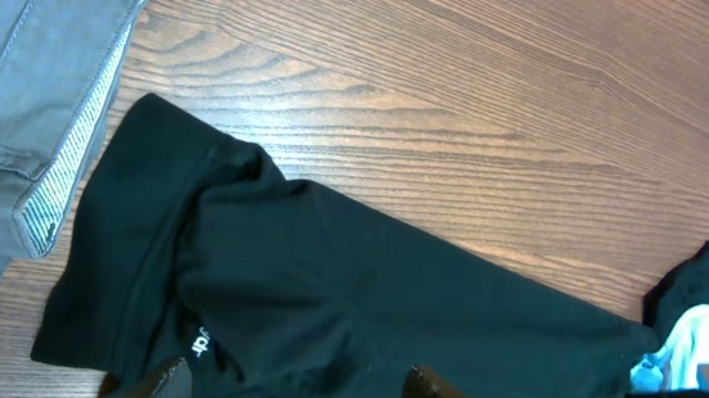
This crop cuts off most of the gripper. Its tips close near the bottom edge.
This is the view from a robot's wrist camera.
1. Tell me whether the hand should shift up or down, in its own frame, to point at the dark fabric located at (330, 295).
down
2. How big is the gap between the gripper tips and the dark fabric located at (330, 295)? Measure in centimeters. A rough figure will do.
25 centimetres
